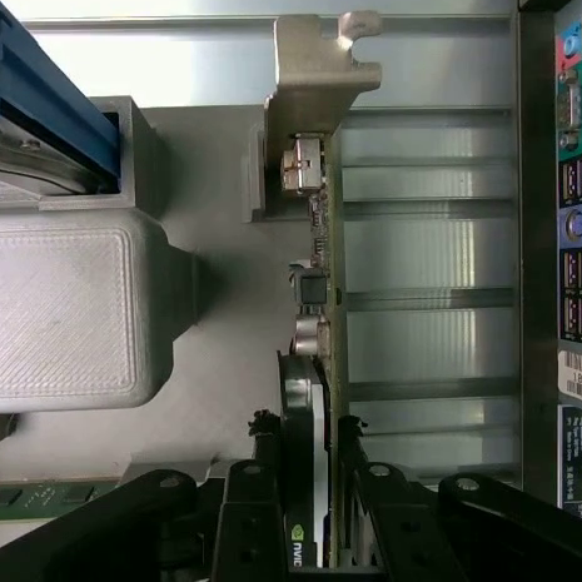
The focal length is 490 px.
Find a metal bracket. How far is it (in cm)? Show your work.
Location: (322, 80)
Opposite edges: (277, 89), (373, 89)
Size in pixels = 373 − 277 = 96 px
True size ≈ 1.9 cm
Distance = focal length × true size ÷ size in pixels = 490 × 1.9 ÷ 96 = 9.7 cm
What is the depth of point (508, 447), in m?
0.22
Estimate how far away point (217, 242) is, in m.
0.21
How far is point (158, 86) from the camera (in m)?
0.21
